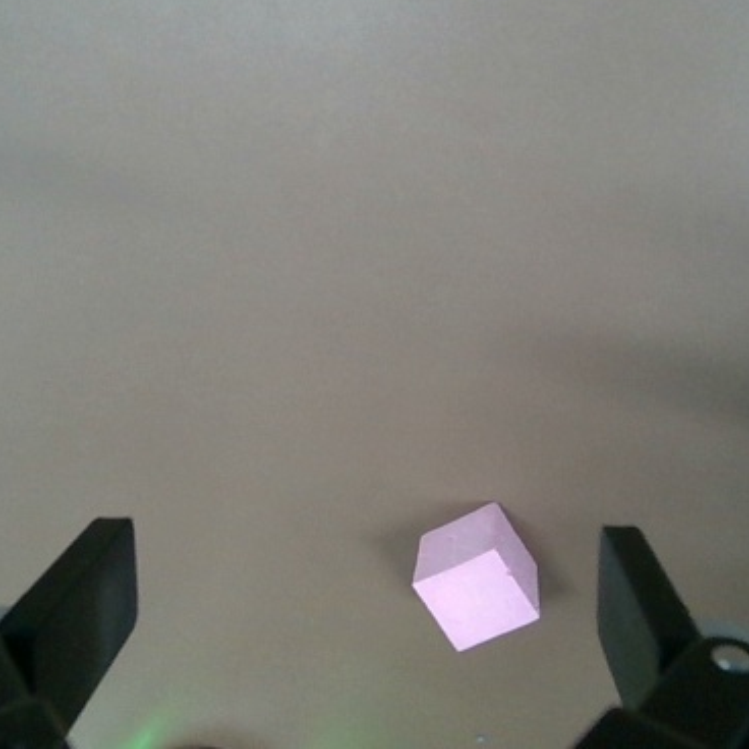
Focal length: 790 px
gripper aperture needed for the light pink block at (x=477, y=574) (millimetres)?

around 82 millimetres

